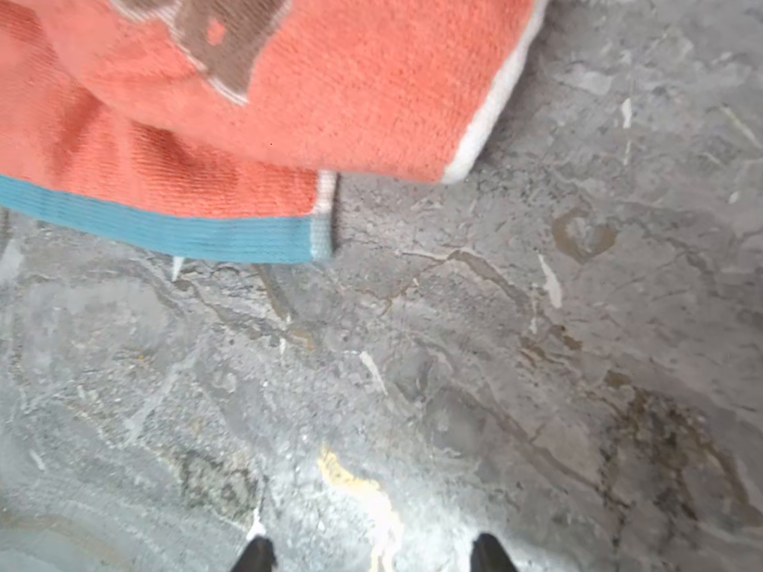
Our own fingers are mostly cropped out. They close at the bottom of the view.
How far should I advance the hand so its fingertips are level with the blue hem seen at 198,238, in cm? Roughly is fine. about 9 cm
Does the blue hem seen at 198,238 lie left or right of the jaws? left
